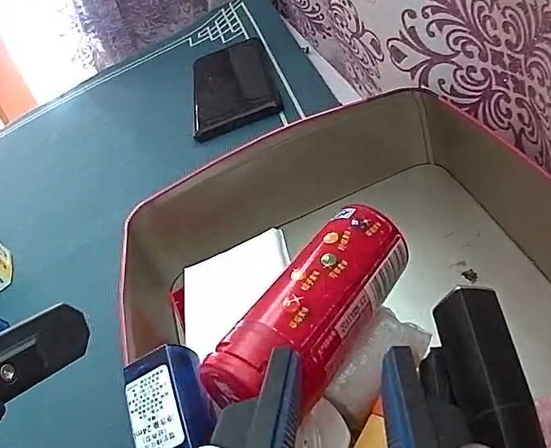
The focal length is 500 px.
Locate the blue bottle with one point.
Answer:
(156,411)

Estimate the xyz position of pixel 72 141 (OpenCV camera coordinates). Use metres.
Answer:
(-0.222, -0.089, 0.508)

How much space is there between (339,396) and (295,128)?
0.151 m

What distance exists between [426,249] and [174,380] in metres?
0.150

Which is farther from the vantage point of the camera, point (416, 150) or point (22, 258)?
point (22, 258)

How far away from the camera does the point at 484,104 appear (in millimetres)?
232

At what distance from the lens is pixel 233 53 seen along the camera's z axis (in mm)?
497

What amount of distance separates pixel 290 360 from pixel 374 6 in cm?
20.5

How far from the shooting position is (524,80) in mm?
197

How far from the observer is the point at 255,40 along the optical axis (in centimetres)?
50.3

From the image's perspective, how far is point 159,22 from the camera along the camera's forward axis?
0.623 metres

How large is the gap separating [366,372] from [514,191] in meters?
0.115

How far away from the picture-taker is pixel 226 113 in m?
0.411

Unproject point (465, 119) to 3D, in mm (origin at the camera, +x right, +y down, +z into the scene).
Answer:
(91, -52, 226)

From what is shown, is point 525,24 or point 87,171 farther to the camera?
point 87,171

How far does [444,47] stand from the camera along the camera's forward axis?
0.229m

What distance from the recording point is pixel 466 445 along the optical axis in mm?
78

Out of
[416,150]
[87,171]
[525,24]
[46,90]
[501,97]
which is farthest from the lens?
[46,90]
